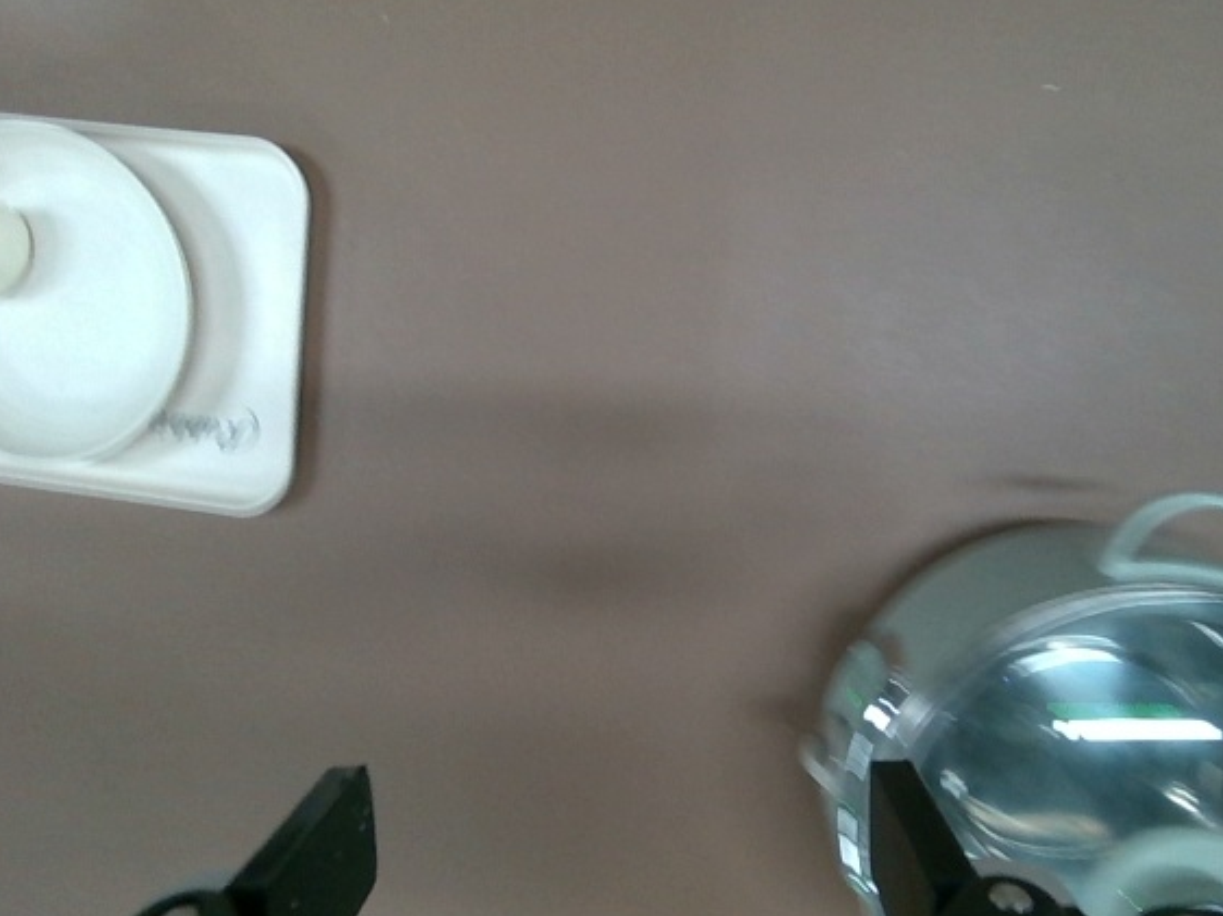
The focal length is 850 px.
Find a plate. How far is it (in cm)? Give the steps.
Location: (85, 347)
Edge pixels: (83, 138), (83, 458)
Size in pixels = 458 - 138 = 320 px
Actual size ≈ 19.3 cm
Distance = focal length · actual size / size in pixels = 850 · 19.3 / 320 = 51.3 cm
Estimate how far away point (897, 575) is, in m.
0.476
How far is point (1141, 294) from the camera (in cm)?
44.2
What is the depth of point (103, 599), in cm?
53.9
